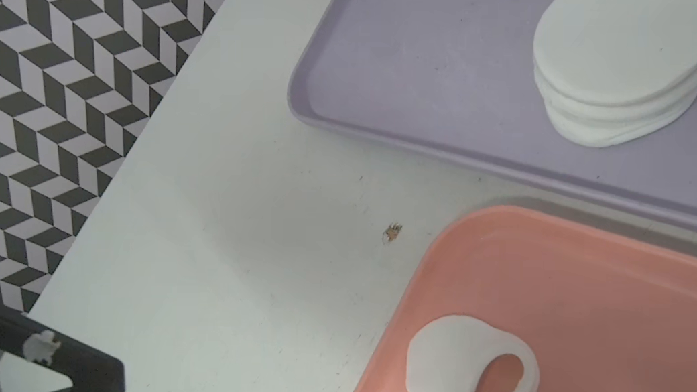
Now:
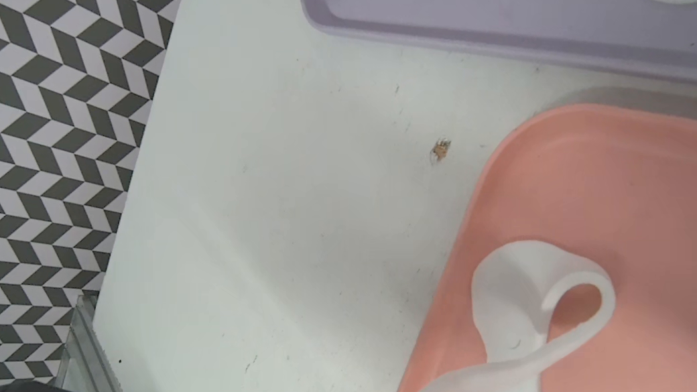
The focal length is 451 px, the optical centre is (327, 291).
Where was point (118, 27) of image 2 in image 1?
[108, 87]
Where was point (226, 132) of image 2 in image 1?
[195, 193]
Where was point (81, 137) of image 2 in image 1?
[43, 175]
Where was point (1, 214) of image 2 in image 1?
out of view
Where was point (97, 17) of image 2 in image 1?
[89, 74]
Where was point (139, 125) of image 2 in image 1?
[106, 178]
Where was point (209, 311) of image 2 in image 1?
[139, 361]
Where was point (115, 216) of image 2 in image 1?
[57, 259]
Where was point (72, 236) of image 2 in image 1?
[4, 270]
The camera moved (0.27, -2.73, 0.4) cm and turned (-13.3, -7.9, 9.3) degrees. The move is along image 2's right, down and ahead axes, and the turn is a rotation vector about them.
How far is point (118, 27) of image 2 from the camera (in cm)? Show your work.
In image 1: (108, 87)
Lens distortion: small, but non-square pixels can throw off triangulation
Depth ~ 43.7 cm
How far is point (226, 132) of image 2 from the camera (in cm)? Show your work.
In image 1: (195, 193)
Lens distortion: small, but non-square pixels can throw off triangulation
Depth ~ 34.5 cm
